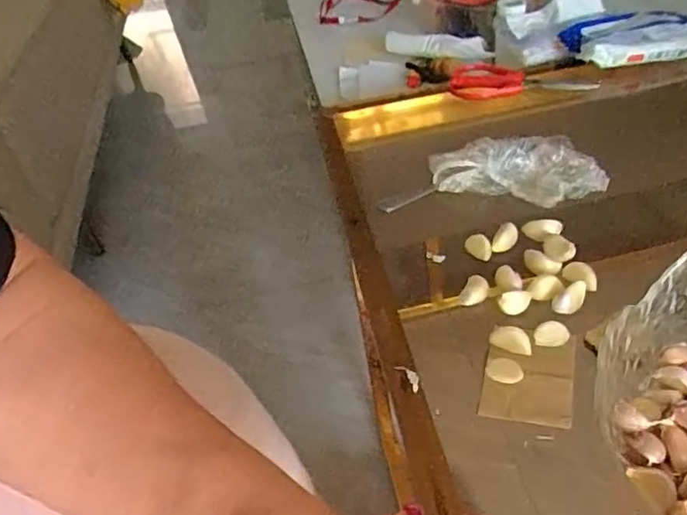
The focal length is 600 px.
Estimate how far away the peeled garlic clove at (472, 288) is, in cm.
45.2
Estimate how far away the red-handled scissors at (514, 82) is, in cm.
71.1
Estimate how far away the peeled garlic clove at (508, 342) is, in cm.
40.6
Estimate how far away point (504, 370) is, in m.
0.389
